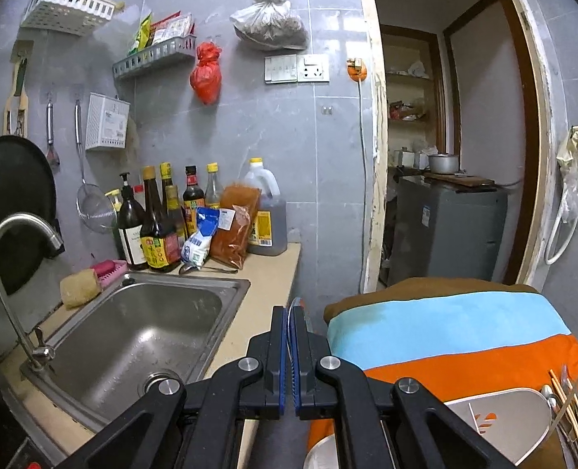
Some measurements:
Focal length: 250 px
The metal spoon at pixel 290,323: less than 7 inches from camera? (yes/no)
yes
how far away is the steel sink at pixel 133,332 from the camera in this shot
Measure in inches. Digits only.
20.5
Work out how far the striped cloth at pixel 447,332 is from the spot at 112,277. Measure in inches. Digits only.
29.1
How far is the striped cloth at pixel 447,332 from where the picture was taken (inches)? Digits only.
12.9
